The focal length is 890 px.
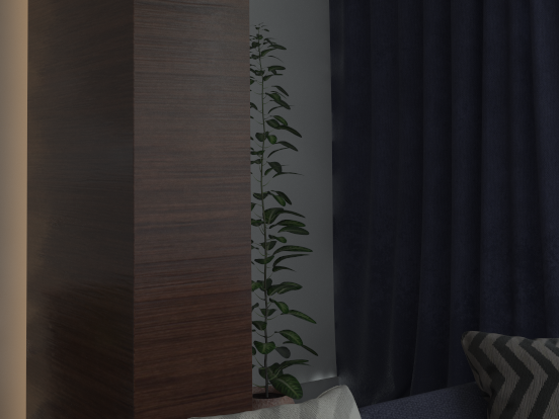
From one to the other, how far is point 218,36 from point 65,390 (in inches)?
57.7

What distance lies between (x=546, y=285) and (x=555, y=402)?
3.95 ft

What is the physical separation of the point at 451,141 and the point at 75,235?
174 cm

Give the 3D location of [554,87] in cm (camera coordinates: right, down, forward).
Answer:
(110, -49, 353)

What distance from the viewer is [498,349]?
8.37 feet

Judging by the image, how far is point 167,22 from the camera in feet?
9.84

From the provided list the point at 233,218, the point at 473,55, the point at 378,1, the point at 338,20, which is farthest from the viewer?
the point at 338,20

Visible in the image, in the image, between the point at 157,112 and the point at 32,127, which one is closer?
the point at 157,112

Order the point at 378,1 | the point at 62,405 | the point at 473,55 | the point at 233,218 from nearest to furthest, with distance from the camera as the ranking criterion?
1. the point at 233,218
2. the point at 62,405
3. the point at 473,55
4. the point at 378,1

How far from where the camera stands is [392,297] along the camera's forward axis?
4380 mm

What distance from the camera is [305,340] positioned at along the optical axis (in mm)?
4681

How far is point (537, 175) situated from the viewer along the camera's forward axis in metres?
3.68

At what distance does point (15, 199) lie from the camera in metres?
3.92

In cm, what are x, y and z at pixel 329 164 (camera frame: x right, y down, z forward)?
(27, -24, 472)

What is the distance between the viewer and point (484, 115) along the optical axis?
377cm

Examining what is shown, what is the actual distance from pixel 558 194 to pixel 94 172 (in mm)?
1798

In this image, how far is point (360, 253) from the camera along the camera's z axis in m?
4.61

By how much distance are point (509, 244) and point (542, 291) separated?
232mm

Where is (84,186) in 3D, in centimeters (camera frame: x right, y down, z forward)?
(-71, -9, 330)

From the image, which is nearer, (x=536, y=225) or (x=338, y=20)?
(x=536, y=225)

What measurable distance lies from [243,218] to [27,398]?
53.1 inches

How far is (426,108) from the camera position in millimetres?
4055

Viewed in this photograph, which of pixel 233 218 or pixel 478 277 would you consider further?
pixel 478 277
